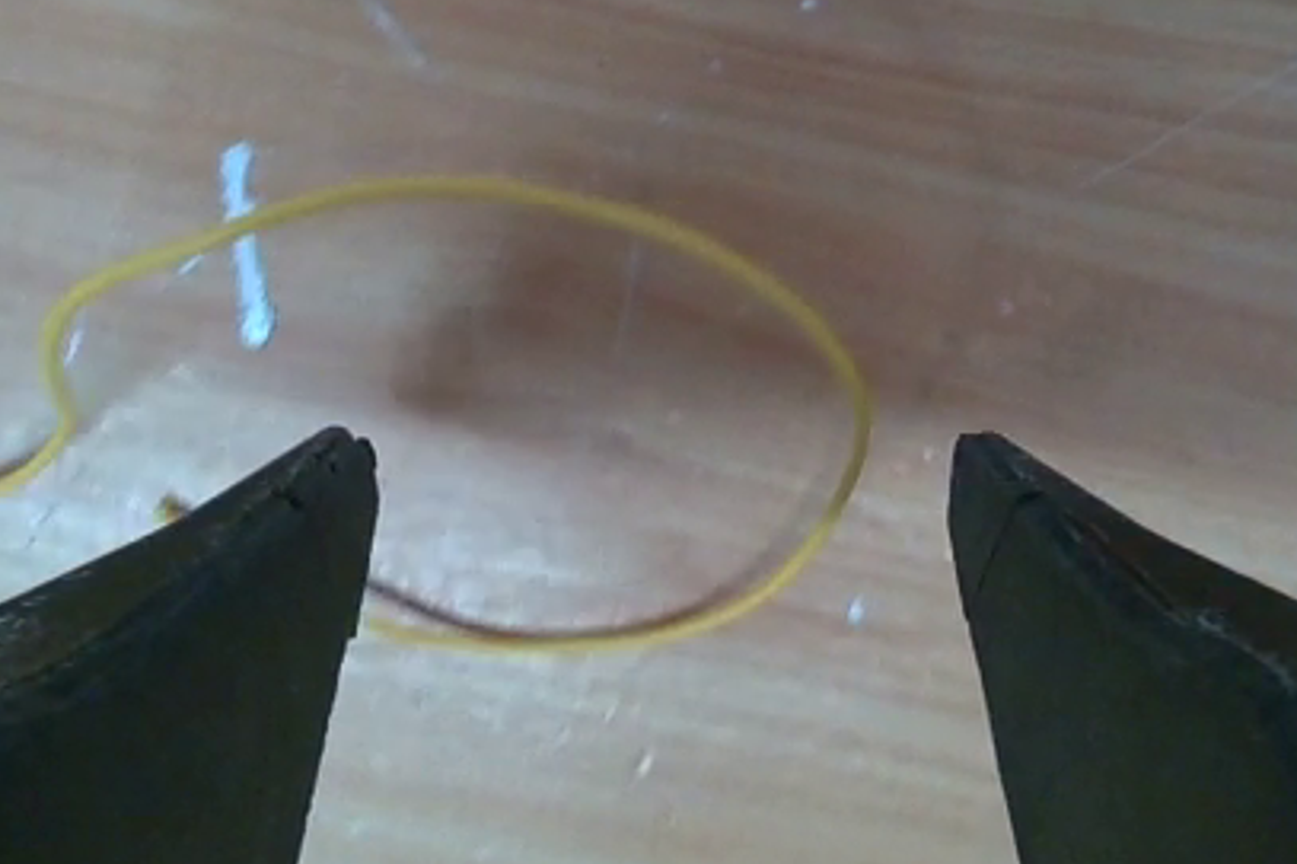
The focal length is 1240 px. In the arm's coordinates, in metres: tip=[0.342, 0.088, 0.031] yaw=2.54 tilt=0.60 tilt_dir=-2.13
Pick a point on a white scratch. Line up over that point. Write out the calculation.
White scratch: pixel (253, 304)
Spot straight below the gripper: (620, 420)
Offset right in the picture: about -0.047 m
Offset up in the picture: about 0.015 m
Picture right, in the arm's axes = (cos(yaw), sin(yaw)) = (cos(2.54), sin(2.54)) = (-0.824, 0.566)
Picture up, in the arm's axes = (-sin(yaw), cos(yaw)) = (-0.566, -0.824)
Move = offset right * picture right + offset up * picture up = -0.047 * (-0.824, 0.566) + 0.015 * (-0.566, -0.824) = (0.030, -0.039) m
Target = tip + move = (0.342, 0.088) + (0.030, -0.039) = (0.372, 0.049) m
Length of the move = sqrt(0.030^2 + (-0.039)^2) = 0.049 m
Lined up before the move (within 0.02 m)? 0.049 >= 0.02, so no
